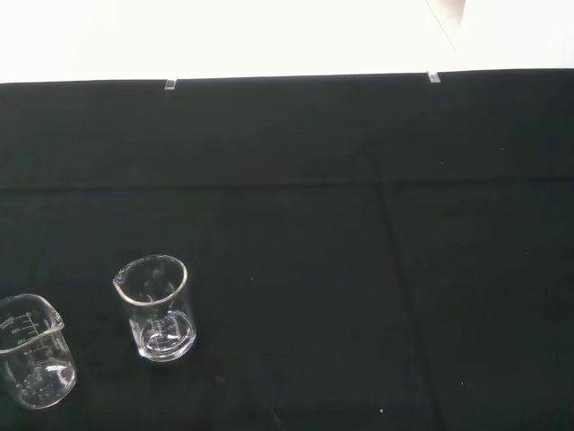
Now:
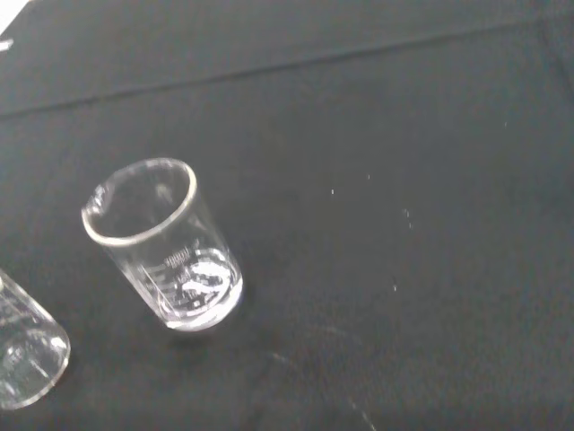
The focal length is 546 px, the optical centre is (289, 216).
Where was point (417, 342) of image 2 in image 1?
[299, 372]
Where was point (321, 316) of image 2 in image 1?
[244, 356]
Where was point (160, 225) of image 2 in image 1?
[166, 297]
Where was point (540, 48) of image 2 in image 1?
[377, 201]
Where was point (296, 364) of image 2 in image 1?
[229, 383]
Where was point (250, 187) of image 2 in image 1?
[196, 270]
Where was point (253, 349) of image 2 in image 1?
[202, 374]
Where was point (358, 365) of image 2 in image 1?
[266, 384]
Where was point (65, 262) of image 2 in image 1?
[61, 312]
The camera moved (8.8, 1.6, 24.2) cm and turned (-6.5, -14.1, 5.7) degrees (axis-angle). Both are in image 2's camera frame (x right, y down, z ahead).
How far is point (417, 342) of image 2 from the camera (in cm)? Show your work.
Same point in image 1: (299, 372)
Lens distortion: small
Corrected for the turn = (299, 372) rotated by (6.5, 14.1, -5.7) degrees = (448, 303)
Parallax in y = 303 − 342 = -39 px
Pixels from centre = 303 − 216 = 87 px
Depth = (focal length × move down − pixels from centre × move ahead) ÷ parallax = (546 × 1.6 − 87 × 24.2) ÷ (-39) = (873.6 − 2105.4) ÷ (-39) = -1231.8 ÷ (-39) = 31.6 cm
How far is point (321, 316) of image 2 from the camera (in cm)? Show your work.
Same point in image 1: (244, 356)
Lens distortion: small
Corrected for the turn = (244, 356) rotated by (6.5, 14.1, -5.7) degrees = (390, 290)
Parallax in x = 390 − 321 = 69 px
Pixels from centre = 390 − 289 = 101 px
Depth = (focal length × move right − pixels from centre × move ahead) ÷ parallax = (546 × 8.8 − 101 × 24.2) ÷ 69 = (4804.8 − 2444.2) ÷ 69 = 2360.6 ÷ 69 = 34.2 cm
